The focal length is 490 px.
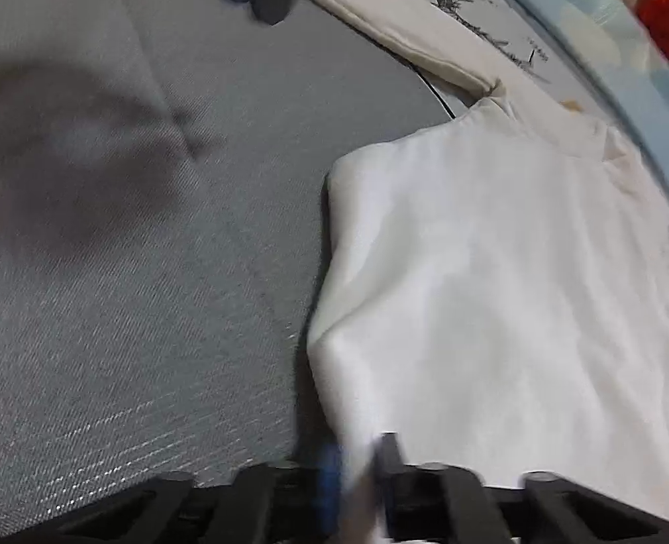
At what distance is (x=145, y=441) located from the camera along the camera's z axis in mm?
169

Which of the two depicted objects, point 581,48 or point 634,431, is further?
point 581,48

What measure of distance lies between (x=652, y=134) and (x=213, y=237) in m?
0.671

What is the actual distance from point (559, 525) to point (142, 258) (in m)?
0.191

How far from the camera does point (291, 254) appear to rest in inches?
9.47

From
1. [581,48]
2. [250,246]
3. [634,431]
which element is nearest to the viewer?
[250,246]

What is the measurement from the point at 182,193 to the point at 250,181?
0.124 feet

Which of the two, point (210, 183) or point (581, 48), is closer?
point (210, 183)

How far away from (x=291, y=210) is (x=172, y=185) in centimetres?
6.2

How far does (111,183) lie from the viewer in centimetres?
22.0

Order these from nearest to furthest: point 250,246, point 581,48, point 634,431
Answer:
point 250,246 → point 634,431 → point 581,48

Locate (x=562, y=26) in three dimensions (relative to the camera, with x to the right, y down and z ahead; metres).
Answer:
(0.345, -0.395, 0.653)

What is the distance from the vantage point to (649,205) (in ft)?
1.355

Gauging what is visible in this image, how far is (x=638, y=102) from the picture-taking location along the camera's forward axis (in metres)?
0.630

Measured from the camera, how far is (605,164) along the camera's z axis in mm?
426

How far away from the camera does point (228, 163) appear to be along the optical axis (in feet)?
0.839

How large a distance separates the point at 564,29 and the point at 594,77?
9.9 centimetres

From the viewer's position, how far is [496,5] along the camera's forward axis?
624 mm

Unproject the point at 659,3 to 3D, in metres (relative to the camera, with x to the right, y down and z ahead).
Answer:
(0.560, -0.501, 0.649)

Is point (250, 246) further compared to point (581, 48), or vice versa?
point (581, 48)

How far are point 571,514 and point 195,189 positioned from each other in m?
0.217

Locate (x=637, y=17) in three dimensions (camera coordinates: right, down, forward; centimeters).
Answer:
(54.0, -48.8, 70.1)

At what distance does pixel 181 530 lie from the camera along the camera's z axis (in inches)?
2.91
